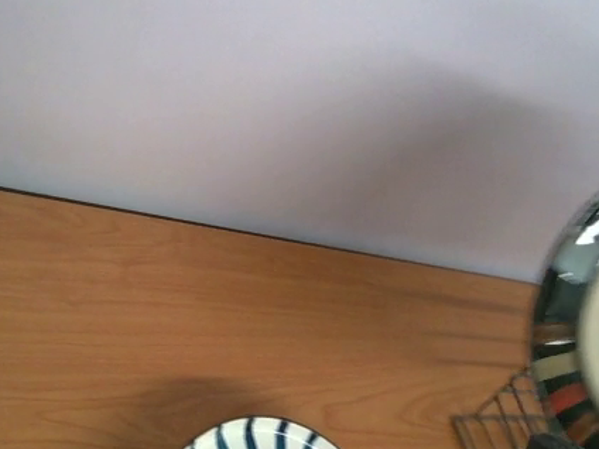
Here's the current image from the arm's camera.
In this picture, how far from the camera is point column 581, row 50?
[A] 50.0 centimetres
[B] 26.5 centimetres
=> [A] 50.0 centimetres
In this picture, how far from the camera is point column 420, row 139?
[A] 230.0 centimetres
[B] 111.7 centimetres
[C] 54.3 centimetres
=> [C] 54.3 centimetres
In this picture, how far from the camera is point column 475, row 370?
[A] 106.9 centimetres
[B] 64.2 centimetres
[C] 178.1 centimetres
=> [B] 64.2 centimetres
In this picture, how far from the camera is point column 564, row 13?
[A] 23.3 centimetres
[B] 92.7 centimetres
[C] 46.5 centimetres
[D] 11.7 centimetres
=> [C] 46.5 centimetres
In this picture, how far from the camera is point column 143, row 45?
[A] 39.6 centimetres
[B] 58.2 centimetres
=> [A] 39.6 centimetres
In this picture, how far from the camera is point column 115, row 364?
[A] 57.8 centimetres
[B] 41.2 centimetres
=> [B] 41.2 centimetres
